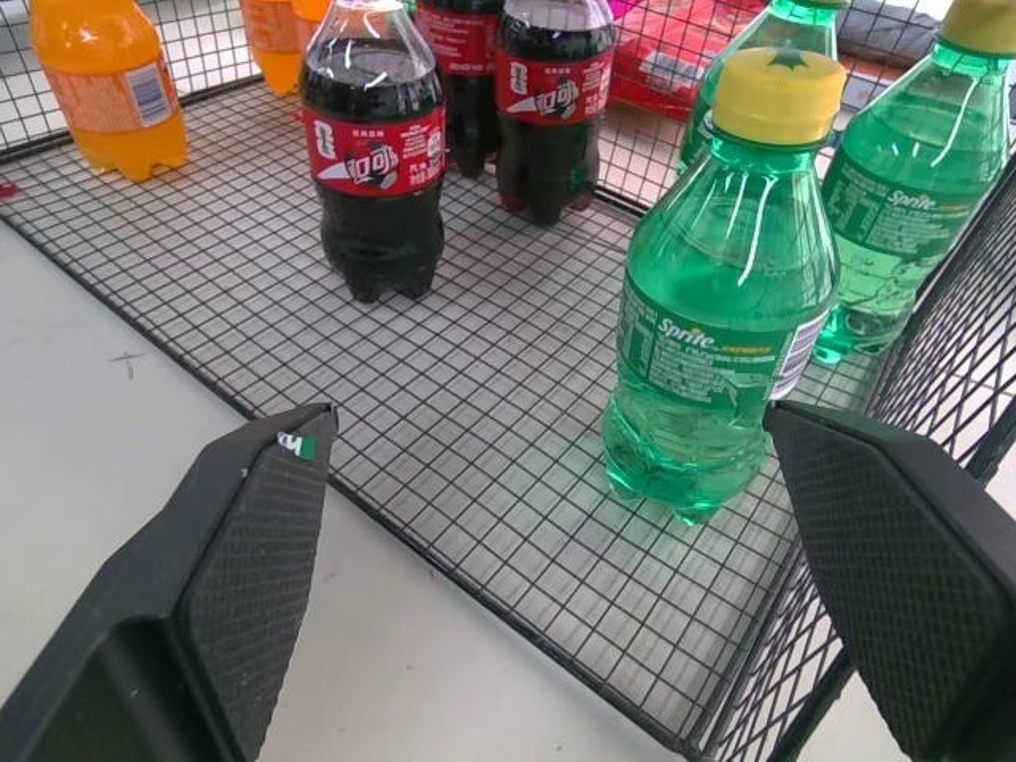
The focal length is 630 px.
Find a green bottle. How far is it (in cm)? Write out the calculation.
Pixel: (723, 304)
Edge pixels: (632, 235), (824, 320)
Size in the image = √((824 − 632)² + (320 − 235)²) = 210 px
Real size ≈ 5.9 cm
Distance from the camera = focal length × real size ÷ size in the image = 630 × 5.9 ÷ 210 = 17.7 cm
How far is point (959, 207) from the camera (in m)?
0.242
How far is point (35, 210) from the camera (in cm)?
36.4
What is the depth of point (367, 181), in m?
0.266
